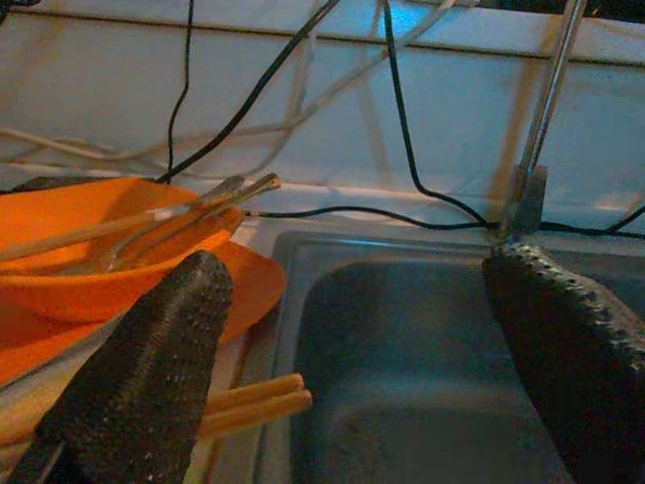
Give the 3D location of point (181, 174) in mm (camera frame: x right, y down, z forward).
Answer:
(-160, -74, 454)

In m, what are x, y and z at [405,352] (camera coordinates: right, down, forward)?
(0.085, 0.118, 0.434)

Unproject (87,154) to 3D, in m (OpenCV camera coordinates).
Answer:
(-0.260, -0.094, 0.442)

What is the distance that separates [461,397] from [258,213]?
0.302 m

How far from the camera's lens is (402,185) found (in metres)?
0.468

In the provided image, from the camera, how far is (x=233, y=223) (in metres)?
0.286

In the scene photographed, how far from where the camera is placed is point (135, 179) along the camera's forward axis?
1.162 ft

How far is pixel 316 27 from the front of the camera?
1.279ft

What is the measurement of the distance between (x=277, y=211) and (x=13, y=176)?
0.977 ft

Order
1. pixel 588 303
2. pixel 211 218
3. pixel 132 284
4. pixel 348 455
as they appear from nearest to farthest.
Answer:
pixel 588 303 → pixel 132 284 → pixel 211 218 → pixel 348 455

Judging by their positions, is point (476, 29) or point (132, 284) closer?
point (132, 284)

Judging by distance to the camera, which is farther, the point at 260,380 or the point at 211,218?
the point at 211,218

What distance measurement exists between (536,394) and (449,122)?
397 mm

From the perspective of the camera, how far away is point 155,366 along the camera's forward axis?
6.5 cm

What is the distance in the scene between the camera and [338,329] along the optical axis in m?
0.393

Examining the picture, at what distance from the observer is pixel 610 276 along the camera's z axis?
408 millimetres

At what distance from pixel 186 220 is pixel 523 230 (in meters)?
0.324

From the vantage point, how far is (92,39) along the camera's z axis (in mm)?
402

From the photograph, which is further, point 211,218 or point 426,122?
point 426,122

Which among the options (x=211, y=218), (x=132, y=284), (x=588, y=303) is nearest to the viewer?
(x=588, y=303)

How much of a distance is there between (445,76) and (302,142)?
0.163 meters

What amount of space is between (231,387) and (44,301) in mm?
109

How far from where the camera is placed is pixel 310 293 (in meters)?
0.340
